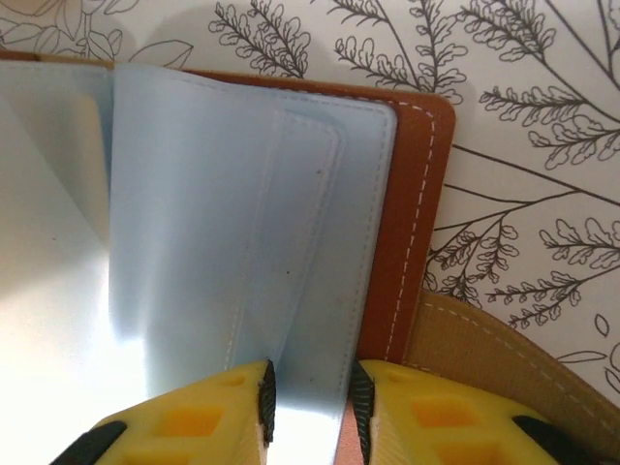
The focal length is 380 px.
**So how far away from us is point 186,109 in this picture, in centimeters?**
approx. 8.2cm

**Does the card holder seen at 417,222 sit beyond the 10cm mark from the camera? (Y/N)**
N

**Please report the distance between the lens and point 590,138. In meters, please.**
approx. 0.070m

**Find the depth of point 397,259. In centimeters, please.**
approx. 8.1cm

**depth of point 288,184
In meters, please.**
approx. 0.081m

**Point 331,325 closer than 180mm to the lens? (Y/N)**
Y

